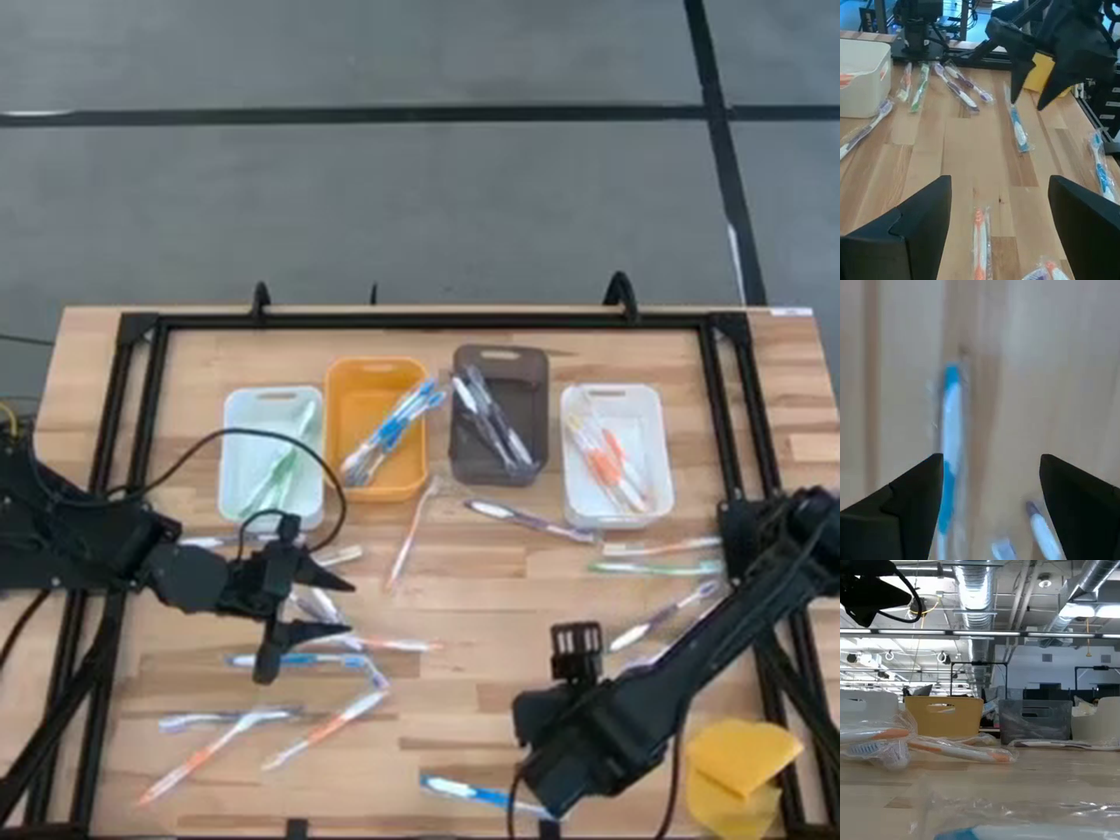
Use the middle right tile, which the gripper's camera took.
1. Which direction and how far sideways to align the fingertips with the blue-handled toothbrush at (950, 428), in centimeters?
It comes to 2.2 cm to the left.
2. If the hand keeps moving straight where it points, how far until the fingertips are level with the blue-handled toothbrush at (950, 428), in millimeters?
About 50 mm, forward only.
